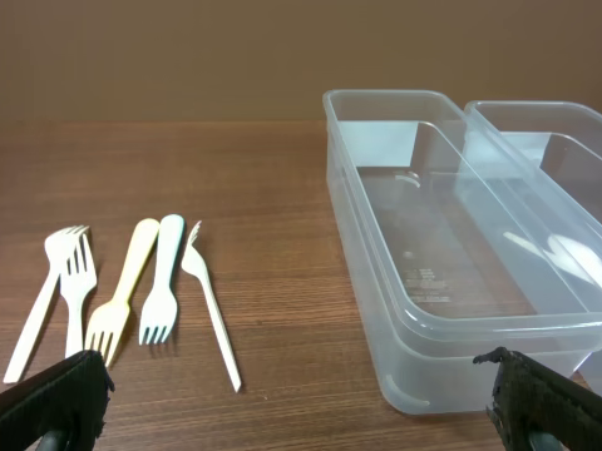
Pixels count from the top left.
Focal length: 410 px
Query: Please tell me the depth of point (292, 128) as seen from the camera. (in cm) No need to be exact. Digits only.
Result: 58
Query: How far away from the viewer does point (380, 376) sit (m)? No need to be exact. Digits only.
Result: 0.26
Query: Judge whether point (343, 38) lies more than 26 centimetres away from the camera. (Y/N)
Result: Y.
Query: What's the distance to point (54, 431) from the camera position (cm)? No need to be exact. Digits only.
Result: 8
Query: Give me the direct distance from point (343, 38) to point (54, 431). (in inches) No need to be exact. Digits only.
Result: 22
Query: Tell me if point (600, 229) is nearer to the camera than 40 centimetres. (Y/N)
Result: Y.
